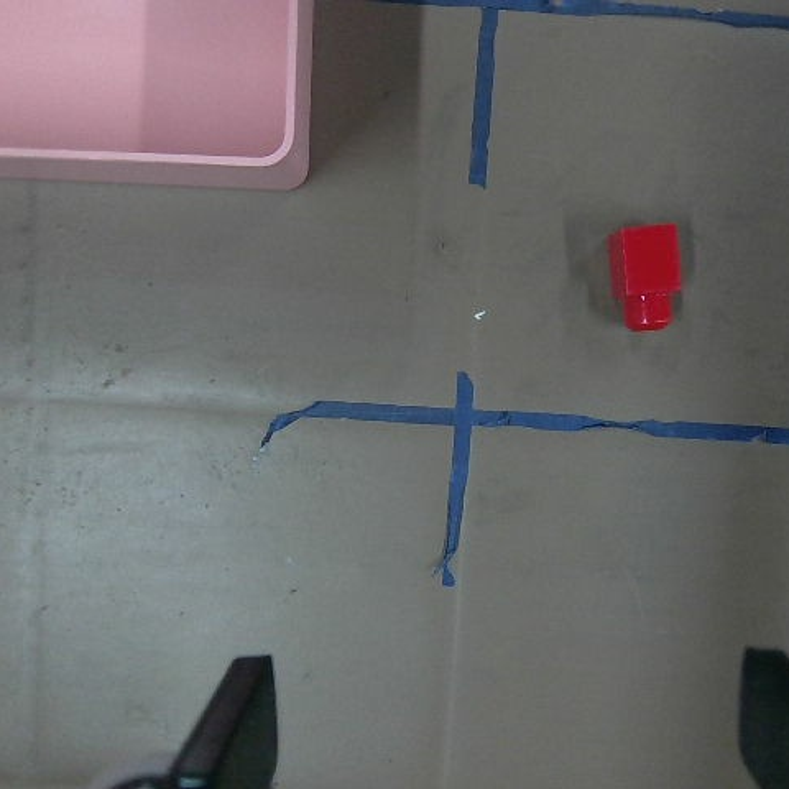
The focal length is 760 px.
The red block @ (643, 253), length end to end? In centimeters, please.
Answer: 5.6
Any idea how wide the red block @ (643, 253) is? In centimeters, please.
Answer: 3.6
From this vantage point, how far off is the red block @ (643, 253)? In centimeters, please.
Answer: 41.5
